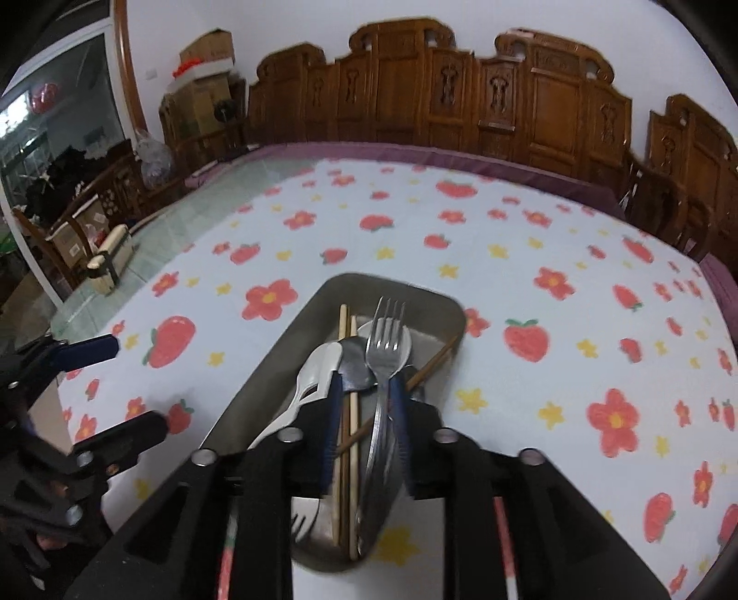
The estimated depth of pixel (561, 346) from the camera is twenty-three centimetres.
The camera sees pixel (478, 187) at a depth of forty-nine centimetres.
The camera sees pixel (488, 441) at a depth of eighteen centimetres.
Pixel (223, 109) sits one hundred nineteen centimetres from the camera.
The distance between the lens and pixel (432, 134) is one hundred five centimetres.
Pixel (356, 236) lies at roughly thirty-nine centimetres from the camera.
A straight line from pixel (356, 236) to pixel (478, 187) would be twenty-nine centimetres long.
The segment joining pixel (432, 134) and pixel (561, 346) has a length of one hundred sixteen centimetres.
